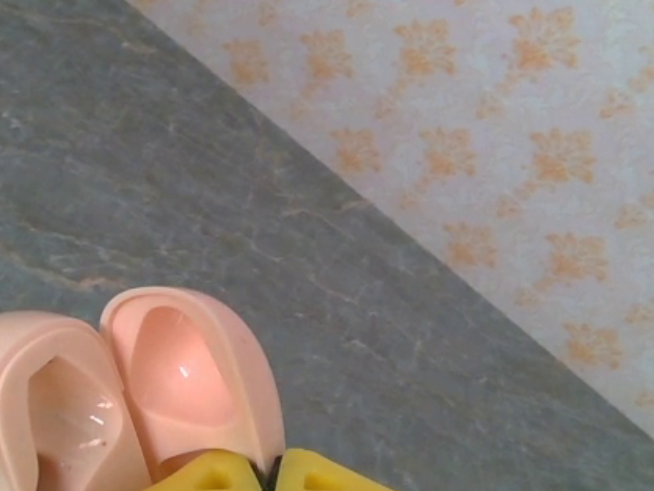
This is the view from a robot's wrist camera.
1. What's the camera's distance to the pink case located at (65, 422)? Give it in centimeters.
Roughly 8.0 centimeters.
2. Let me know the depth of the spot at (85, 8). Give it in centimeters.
61.7 centimeters, roughly.
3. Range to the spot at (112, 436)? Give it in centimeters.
8.3 centimeters.
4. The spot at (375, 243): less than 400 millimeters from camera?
No
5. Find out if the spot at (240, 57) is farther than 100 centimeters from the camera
No
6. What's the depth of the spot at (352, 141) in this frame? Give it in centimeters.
I'd say 60.5 centimeters.
